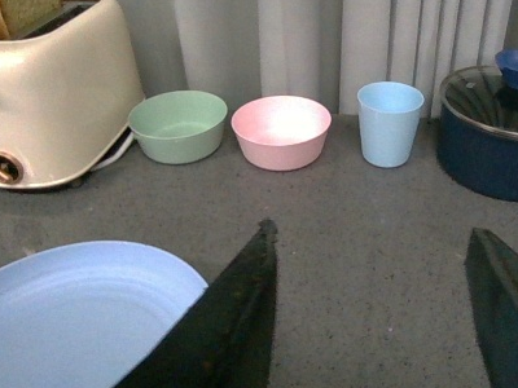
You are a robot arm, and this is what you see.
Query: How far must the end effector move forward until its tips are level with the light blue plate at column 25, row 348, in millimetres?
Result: 166 millimetres
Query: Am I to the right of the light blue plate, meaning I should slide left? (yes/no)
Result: yes
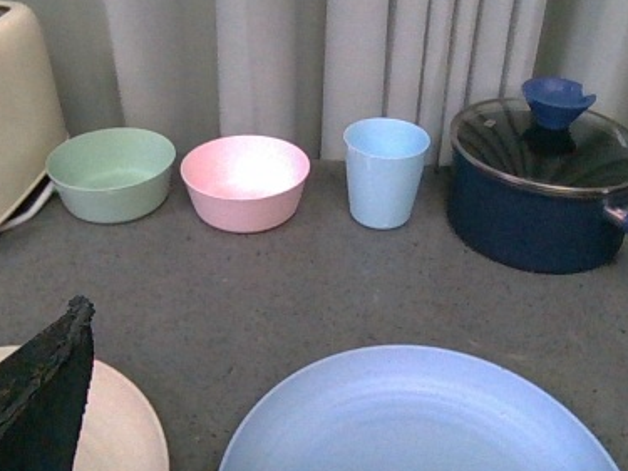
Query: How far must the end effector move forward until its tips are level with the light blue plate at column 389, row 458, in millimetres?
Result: 182 millimetres
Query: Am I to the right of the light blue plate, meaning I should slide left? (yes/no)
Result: no
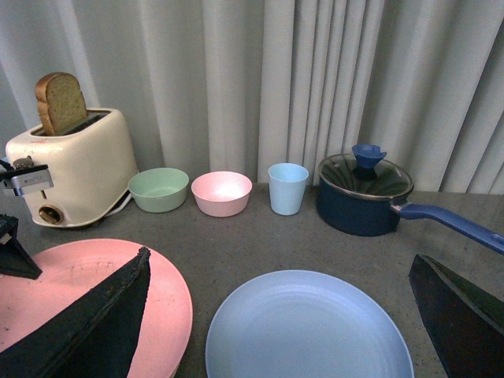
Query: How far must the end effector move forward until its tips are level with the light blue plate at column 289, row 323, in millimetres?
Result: 181 millimetres
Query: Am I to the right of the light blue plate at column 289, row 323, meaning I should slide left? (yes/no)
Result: no
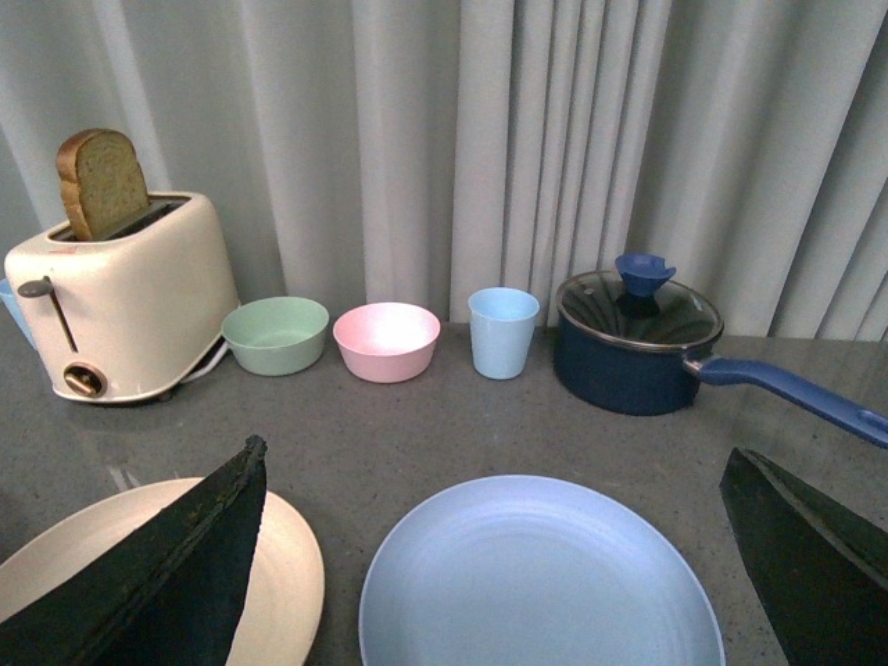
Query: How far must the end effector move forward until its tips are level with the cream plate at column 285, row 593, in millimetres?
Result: 153 millimetres
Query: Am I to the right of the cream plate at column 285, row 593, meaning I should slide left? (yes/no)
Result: yes
